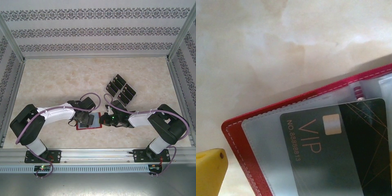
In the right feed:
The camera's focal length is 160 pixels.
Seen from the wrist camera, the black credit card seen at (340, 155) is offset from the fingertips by 19 millimetres to the right.
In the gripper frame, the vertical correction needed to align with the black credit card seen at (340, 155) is 6 millimetres up.
